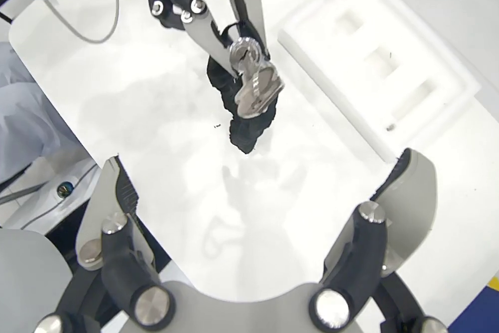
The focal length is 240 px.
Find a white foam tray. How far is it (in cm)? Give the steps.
Position in the image: (382, 65)
Endpoints: (334, 103), (424, 23)
Size in pixels = √((424 − 334)² + (103 − 23)²) = 120 px
Physical size ≈ 21.0 cm
Depth = focal length × physical size ÷ size in pixels = 240 × 21.0 ÷ 120 = 42.0 cm
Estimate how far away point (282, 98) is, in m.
0.43
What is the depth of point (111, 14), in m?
0.46
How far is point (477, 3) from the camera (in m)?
1.08
